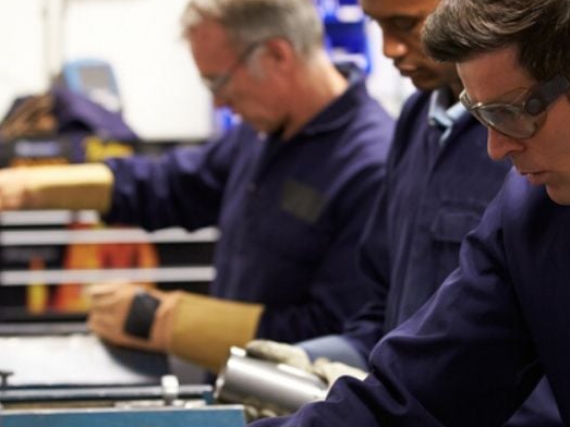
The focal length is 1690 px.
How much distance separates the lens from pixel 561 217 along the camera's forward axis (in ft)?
6.05

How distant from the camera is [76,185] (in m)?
3.64

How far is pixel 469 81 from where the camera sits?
68.3 inches

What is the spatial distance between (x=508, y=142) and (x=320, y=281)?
1421 mm

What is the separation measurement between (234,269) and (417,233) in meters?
0.96

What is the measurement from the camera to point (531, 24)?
1660 mm

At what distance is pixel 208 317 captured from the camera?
3143mm

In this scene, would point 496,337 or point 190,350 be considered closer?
point 496,337

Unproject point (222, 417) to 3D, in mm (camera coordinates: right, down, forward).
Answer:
(-84, 276, 2285)

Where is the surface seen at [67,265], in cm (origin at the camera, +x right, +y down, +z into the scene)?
(-72, 17, 566)

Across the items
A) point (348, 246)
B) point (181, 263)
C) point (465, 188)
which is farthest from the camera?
point (181, 263)

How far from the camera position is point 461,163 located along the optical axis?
7.70ft

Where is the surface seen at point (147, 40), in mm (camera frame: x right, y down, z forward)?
(-514, -648, 6362)

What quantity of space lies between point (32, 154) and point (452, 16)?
385 cm

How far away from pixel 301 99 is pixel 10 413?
1.20 m

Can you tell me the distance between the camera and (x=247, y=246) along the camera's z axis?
3.25 m

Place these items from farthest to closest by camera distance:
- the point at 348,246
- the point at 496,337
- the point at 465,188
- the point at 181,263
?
the point at 181,263 → the point at 348,246 → the point at 465,188 → the point at 496,337

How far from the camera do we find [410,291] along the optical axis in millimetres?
2383

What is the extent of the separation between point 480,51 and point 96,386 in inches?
57.1

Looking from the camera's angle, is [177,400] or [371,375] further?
[177,400]

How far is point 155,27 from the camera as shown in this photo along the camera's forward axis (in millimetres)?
6349

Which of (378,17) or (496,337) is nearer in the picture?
(496,337)

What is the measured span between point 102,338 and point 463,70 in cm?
170
